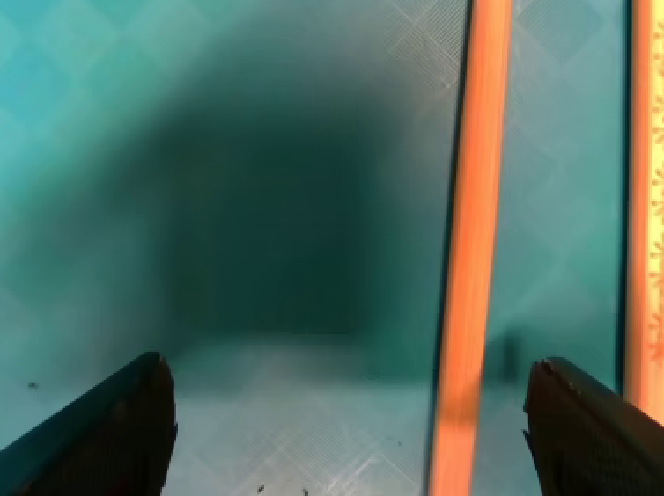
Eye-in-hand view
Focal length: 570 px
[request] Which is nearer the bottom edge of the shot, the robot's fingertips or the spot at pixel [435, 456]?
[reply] The spot at pixel [435, 456].
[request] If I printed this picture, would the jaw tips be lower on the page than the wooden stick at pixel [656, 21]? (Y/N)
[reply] Y.
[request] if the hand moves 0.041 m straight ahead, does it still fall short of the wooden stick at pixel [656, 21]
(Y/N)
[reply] N.
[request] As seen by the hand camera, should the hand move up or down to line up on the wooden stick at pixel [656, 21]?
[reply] Up.
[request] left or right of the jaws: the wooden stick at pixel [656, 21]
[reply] Right.
